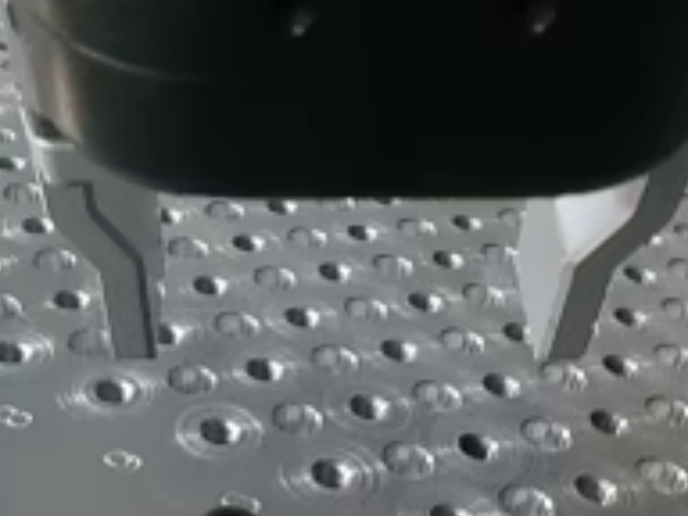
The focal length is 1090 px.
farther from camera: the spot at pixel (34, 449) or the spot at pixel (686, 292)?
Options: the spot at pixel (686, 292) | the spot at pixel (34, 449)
the spot at pixel (686, 292)
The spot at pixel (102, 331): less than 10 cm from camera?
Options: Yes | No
No
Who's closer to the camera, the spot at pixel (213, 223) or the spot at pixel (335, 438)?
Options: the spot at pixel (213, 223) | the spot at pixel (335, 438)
the spot at pixel (335, 438)
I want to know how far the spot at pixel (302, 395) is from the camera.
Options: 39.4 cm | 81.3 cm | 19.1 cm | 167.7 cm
19.1 cm
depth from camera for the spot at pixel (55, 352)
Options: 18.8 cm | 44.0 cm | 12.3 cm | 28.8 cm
18.8 cm
